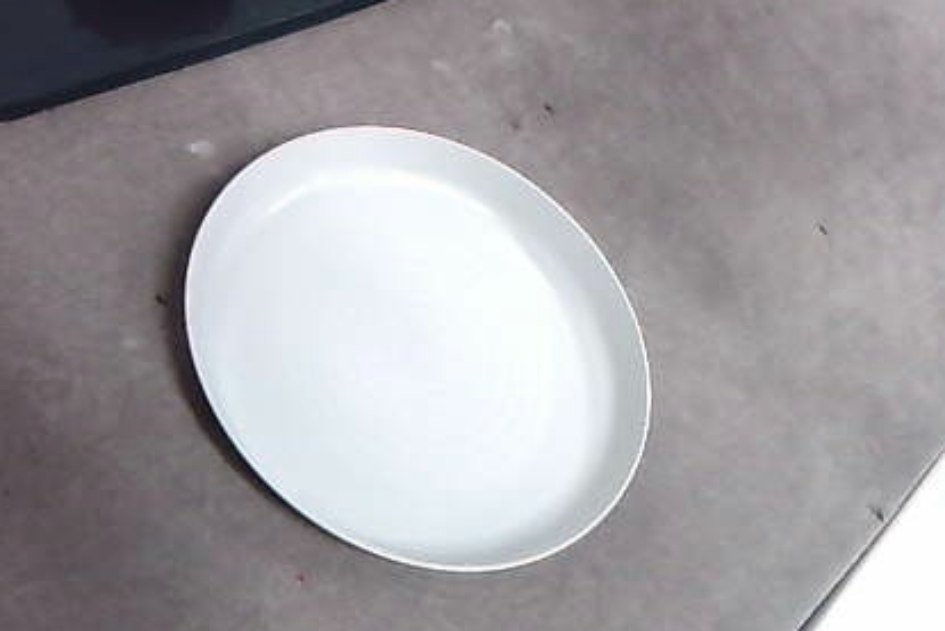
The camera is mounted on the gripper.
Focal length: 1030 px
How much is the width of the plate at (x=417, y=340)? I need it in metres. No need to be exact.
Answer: 0.19m.
